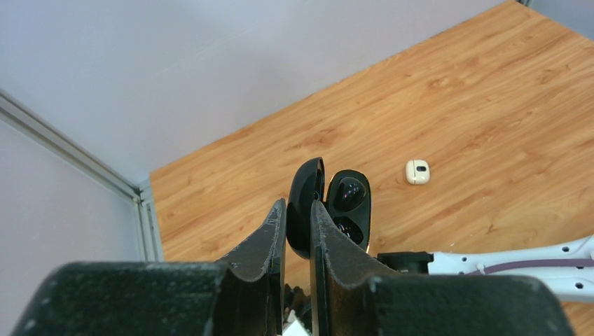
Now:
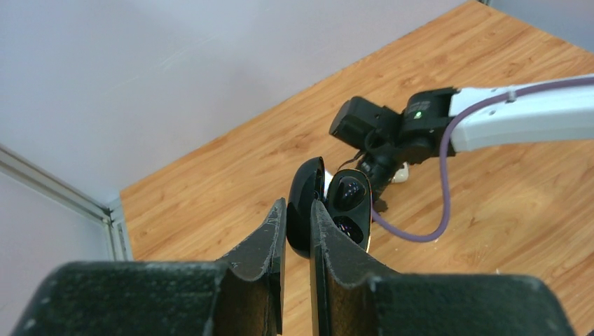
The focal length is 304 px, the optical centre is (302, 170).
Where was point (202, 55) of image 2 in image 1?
[236, 48]
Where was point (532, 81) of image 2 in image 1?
[567, 90]
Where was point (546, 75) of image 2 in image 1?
[582, 84]
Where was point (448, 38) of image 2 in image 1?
[482, 39]
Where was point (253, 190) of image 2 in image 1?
[276, 181]
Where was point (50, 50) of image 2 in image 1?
[98, 39]
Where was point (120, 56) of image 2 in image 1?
[160, 46]
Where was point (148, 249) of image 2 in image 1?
[174, 230]
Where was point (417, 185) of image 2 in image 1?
[437, 188]
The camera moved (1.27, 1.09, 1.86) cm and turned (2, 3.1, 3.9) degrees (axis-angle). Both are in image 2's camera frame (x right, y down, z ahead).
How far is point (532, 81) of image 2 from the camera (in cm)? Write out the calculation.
Same point in image 1: (567, 90)
Lens distortion: small
With the camera's turn undone = (567, 90) rotated by (-2, -3.1, -3.9) degrees = (532, 88)
Shift in y = 88 - 81 = 7 px, too small to triangulate
Depth by eye ≈ 67.4 cm
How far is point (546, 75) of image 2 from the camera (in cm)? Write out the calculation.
Same point in image 1: (582, 84)
Lens distortion: small
With the camera's turn undone = (582, 84) rotated by (-2, -3.1, -3.9) degrees = (545, 82)
Shift in y = 82 - 75 = 7 px, too small to triangulate
Depth by eye ≈ 67.5 cm
